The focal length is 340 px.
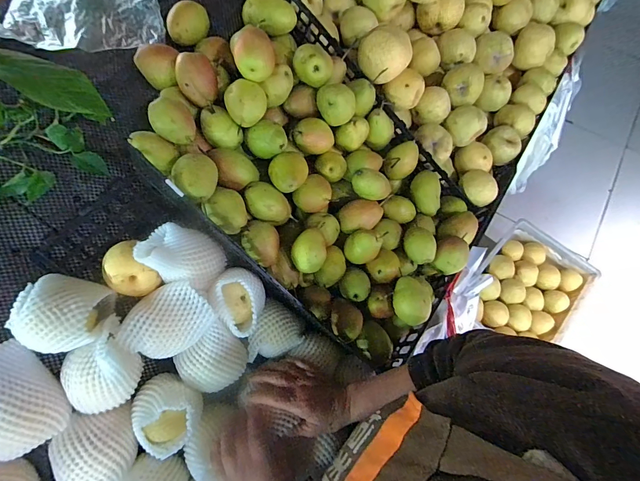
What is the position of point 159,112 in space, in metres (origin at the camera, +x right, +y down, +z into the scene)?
(-0.231, -0.183, 0.493)

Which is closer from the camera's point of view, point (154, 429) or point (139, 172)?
point (154, 429)

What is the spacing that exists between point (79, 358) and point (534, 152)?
1254 millimetres

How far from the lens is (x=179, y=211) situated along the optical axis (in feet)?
1.88

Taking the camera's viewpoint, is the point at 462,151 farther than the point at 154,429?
Yes

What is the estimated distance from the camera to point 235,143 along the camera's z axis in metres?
0.55

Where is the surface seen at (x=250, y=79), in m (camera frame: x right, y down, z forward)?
(-0.105, -0.242, 0.514)

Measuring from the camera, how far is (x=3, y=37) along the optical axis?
552 mm

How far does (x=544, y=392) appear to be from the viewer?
24.3cm

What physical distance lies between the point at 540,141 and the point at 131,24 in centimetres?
109.6

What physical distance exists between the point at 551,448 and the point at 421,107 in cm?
63.2

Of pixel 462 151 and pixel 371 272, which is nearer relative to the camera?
pixel 371 272

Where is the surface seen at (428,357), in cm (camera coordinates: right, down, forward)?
(15.2, 16.4, 48.3)

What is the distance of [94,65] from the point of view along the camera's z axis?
1.798ft

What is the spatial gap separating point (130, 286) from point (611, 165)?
269.2cm

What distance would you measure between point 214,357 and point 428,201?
1.535 feet

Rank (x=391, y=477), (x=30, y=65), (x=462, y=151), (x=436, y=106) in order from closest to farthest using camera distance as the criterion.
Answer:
(x=391, y=477)
(x=30, y=65)
(x=436, y=106)
(x=462, y=151)

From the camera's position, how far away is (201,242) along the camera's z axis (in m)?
0.51

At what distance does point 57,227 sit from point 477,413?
58.5cm

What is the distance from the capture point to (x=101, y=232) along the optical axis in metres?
0.53

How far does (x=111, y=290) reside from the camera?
47.5 cm

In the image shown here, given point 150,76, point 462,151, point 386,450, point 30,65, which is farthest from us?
point 462,151

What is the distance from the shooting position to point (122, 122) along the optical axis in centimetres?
54.9
